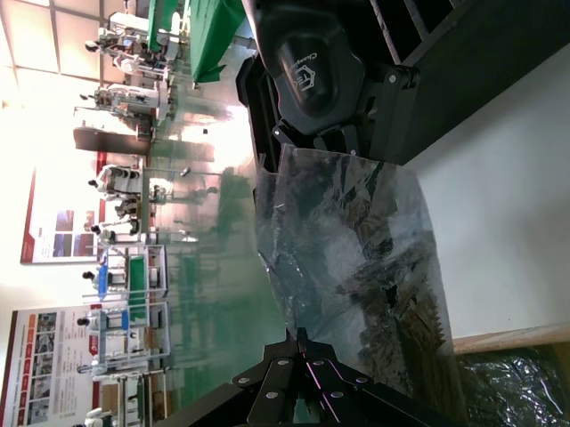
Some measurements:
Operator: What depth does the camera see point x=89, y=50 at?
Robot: ~5.43 meters
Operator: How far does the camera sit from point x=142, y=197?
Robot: ~4.48 meters
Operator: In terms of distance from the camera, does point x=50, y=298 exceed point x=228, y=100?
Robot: yes
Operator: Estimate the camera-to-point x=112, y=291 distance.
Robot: ~5.65 meters
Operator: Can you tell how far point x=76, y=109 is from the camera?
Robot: ~6.20 meters
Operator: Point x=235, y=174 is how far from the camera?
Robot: ~3.55 meters
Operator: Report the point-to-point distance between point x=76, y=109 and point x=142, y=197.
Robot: ~3.04 meters
